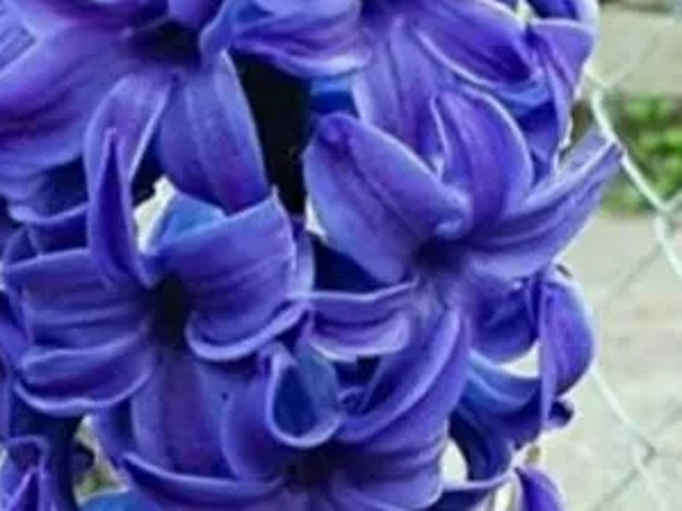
The estimated distance from the purple petal located at x=377, y=197 to the spot at pixel x=288, y=409 is 2.2 cm.
From the viewpoint of this photo, the spot at pixel x=288, y=409 is 41.8 cm away.
The camera depth at the spot at pixel x=534, y=318 is 43.6 cm.
From where the picture was taken, the purple petal located at x=377, y=197 is about 41.1 cm away.
The distance from the camera to the spot at pixel x=334, y=217 comes out to 41.3 cm.
From the lens, the spot at pixel x=329, y=372 is about 42.0 cm away.
